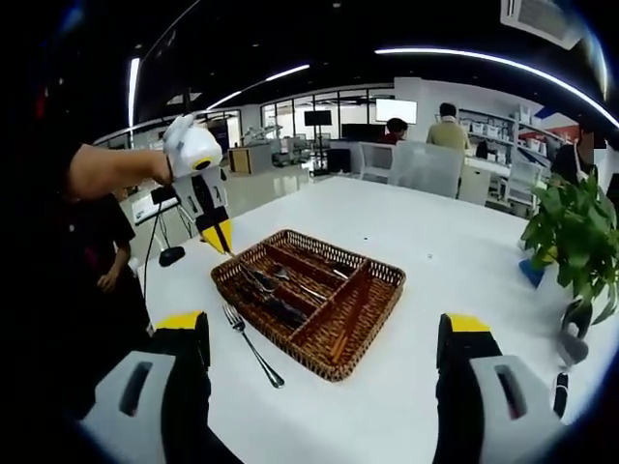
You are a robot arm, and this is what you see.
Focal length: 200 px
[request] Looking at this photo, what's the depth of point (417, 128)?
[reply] About 437 centimeters from the camera.
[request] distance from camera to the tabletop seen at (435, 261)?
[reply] It's about 49 centimeters away.
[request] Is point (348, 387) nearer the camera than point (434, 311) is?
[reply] Yep.
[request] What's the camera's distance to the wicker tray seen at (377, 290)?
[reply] Close to 41 centimeters.
